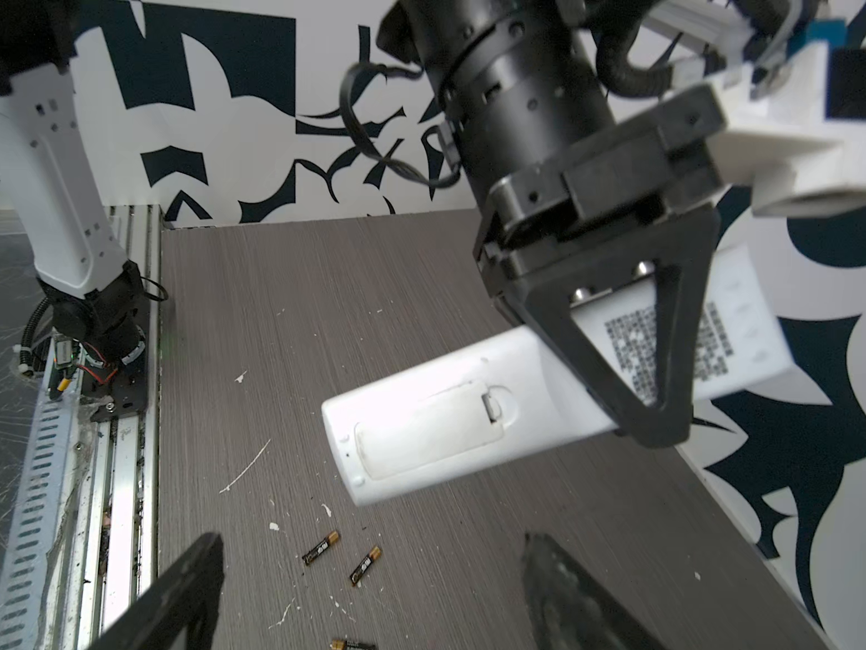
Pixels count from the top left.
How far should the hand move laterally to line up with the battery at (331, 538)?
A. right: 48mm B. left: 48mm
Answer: B
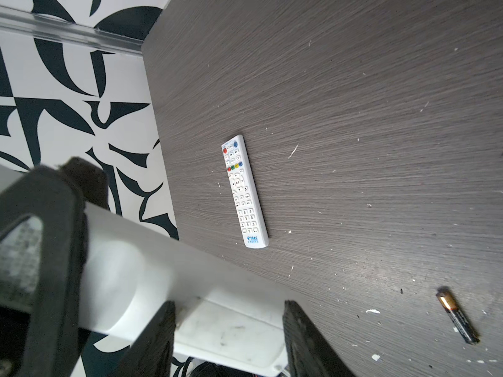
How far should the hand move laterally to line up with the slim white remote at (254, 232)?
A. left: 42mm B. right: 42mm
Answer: B
